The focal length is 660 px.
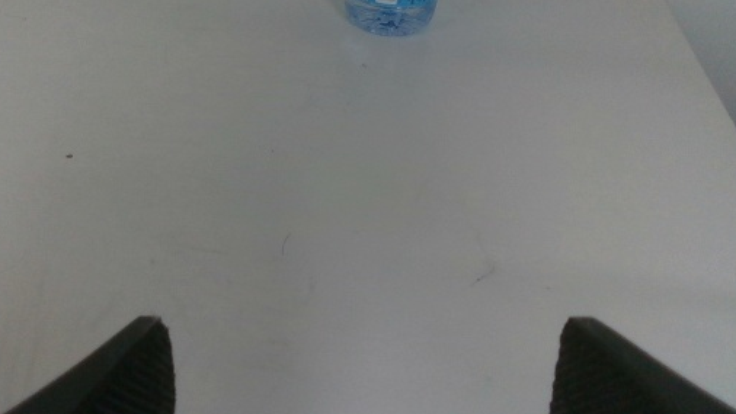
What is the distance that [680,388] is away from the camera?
0.092m

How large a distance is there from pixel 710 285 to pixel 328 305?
183mm

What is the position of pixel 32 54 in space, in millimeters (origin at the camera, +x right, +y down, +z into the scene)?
(-210, -96, 401)

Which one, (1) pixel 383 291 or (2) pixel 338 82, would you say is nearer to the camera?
(1) pixel 383 291

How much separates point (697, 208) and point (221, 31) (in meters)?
0.314

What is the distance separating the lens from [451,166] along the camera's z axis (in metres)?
0.368

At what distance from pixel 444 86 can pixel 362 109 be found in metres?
0.063

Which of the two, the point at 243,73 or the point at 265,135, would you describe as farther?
the point at 243,73

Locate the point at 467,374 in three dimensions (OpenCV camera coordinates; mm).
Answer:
(40, 68, 272)

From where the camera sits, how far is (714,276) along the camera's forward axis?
32.9 cm

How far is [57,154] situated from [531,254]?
9.75 inches

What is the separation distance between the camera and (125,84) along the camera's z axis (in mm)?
389

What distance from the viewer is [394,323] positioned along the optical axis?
0.938ft

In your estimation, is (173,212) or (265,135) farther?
(265,135)

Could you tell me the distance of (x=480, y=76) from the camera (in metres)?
0.442

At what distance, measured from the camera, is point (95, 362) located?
3.70 inches

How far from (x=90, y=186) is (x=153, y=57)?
125mm

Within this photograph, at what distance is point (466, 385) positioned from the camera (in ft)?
0.880

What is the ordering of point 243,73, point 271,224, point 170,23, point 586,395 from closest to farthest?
1. point 586,395
2. point 271,224
3. point 243,73
4. point 170,23

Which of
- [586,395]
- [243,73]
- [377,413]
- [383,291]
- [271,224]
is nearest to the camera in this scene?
[586,395]

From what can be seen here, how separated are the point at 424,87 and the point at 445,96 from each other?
16 millimetres

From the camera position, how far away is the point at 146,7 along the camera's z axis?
45.8cm

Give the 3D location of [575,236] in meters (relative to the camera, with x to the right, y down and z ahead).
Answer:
(0.104, 0.014, 0.339)
